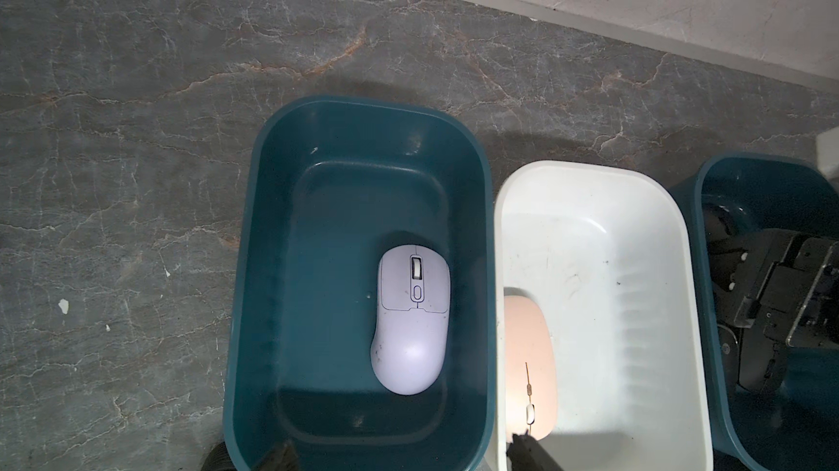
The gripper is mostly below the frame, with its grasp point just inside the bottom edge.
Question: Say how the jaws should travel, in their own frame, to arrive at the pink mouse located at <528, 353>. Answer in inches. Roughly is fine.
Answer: 4 inches to the right, 3 inches down and 6 inches forward

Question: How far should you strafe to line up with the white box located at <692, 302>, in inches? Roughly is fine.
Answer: 8 inches to the right

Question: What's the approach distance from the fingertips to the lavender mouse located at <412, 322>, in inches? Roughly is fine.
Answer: 5 inches

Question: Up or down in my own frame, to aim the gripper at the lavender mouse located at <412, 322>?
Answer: down

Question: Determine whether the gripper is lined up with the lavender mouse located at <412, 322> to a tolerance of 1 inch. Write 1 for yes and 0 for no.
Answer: 0

